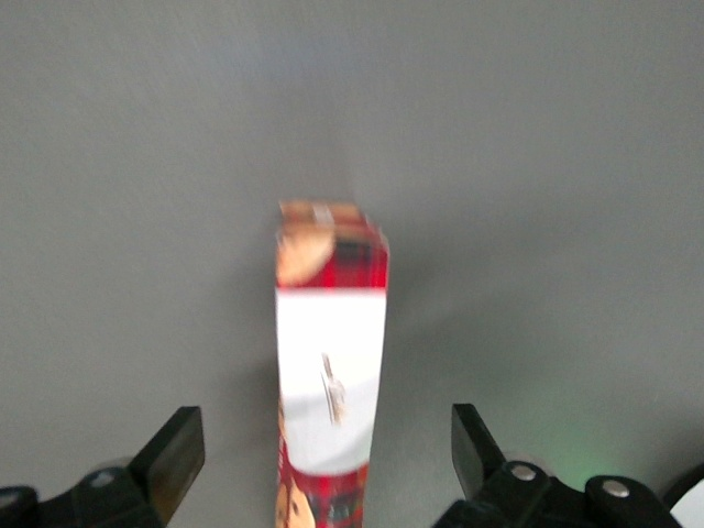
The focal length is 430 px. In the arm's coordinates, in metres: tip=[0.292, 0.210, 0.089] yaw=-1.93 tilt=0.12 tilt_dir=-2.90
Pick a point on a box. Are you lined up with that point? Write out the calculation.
Box: pixel (333, 253)
Going straight down, the gripper lands at: (323, 370)
Offset right in the image ~ 0.006 m
Offset up in the image ~ 0.053 m
Image right, in the arm's axes = (cos(yaw), sin(yaw)) = (cos(-1.93), sin(-1.93)) = (-0.352, -0.936)
Image up, in the arm's axes = (-sin(yaw), cos(yaw)) = (0.936, -0.352)
Move = offset right * image right + offset up * image up = 0.006 * (-0.352, -0.936) + 0.053 * (0.936, -0.352) = (0.047, -0.024) m
New position = tip + move = (0.292, 0.210) + (0.047, -0.024) = (0.339, 0.186) m
Length of the move = sqrt(0.047**2 + (-0.024)**2) = 0.053 m
Lined up (within 0.02 m)? 0.053 >= 0.02, so no
